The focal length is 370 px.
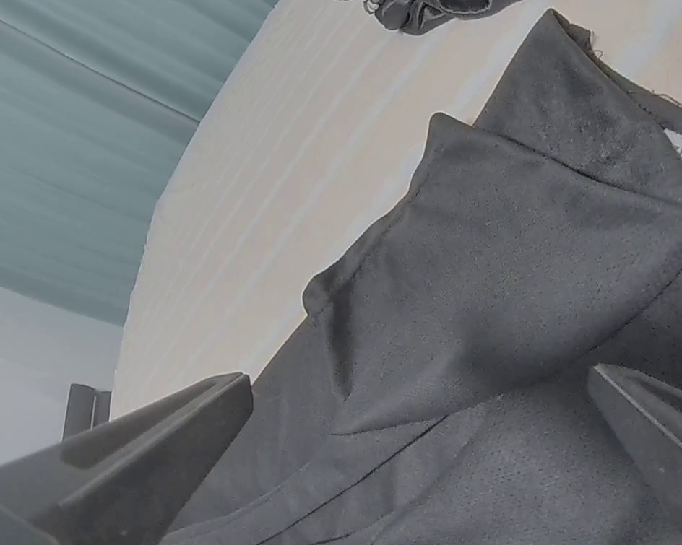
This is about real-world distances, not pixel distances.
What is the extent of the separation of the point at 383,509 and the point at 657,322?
0.14 meters

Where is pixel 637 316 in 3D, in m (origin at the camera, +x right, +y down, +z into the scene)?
(0.087, 0.017, 0.092)

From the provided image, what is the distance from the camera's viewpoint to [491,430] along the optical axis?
0.410ft

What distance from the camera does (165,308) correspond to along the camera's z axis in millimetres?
711

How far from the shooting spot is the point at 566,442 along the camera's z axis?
0.10 meters

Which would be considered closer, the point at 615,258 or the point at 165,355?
the point at 615,258

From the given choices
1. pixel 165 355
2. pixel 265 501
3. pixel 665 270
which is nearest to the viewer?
pixel 665 270

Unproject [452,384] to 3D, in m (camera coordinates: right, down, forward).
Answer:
(0.042, 0.045, 0.144)

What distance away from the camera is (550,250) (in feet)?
0.40

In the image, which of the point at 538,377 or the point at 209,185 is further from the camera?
the point at 209,185

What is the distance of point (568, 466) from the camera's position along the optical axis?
0.327 feet

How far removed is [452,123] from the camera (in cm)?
17.5

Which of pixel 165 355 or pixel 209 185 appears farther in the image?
pixel 209 185

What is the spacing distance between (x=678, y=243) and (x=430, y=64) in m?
0.20

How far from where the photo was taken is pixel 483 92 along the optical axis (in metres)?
0.18

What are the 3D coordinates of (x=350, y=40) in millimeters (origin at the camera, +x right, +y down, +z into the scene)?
(3, -257, 371)

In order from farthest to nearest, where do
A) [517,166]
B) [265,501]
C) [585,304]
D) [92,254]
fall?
[92,254]
[265,501]
[517,166]
[585,304]

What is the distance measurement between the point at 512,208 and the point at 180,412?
0.434 feet

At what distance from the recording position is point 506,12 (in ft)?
0.58

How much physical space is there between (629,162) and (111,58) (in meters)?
1.79

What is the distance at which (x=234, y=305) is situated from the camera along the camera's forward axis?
405 millimetres

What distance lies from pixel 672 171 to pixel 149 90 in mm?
1787

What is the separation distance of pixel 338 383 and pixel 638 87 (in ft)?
0.66
